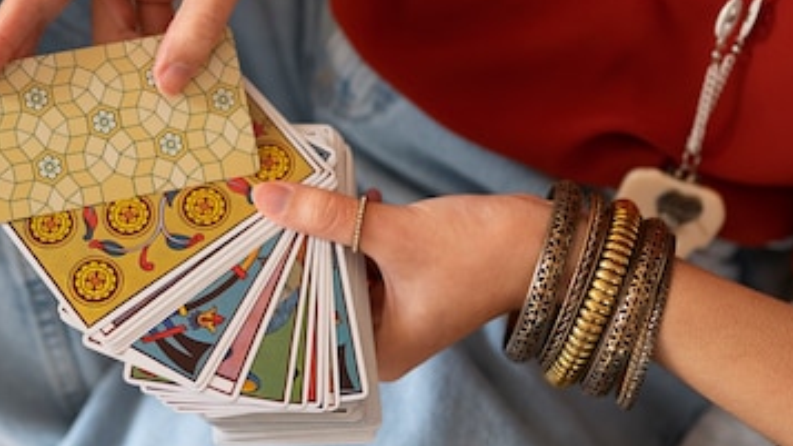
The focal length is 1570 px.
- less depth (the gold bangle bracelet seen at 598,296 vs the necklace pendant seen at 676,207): gold bangle bracelet
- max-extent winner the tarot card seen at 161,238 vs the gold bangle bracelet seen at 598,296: tarot card
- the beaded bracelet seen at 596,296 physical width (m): 0.068
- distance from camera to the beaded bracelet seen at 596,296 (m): 0.553
